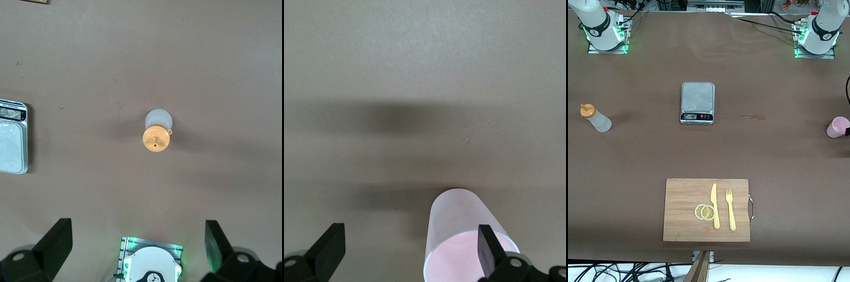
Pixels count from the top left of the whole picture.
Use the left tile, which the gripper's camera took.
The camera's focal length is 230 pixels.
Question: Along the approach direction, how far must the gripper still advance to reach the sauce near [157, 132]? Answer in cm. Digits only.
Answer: 28

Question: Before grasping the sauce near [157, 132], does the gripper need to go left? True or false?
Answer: false

